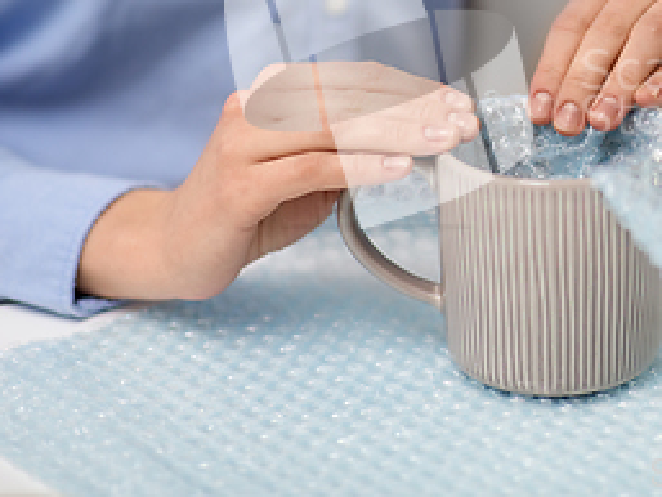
Tell me the distance from the viewpoint to the gray mug. A rough figure will do.

About 614 millimetres

How far back from the lens is pixel [55, 310]? A rough figure will do.

About 711 millimetres

Quick one: depth of pixel [104, 50]? A rough figure will do.

About 844 millimetres

Roughly how far is pixel [104, 50] from the gray mug @ [531, 281] in the actual scene? A rough figure will do.

About 328 millimetres

What's the camera depth reading for pixel [284, 287]? A rough figure will do.

About 728 millimetres

Report the depth value at pixel [642, 315]. A rough figure will do.

About 634 millimetres

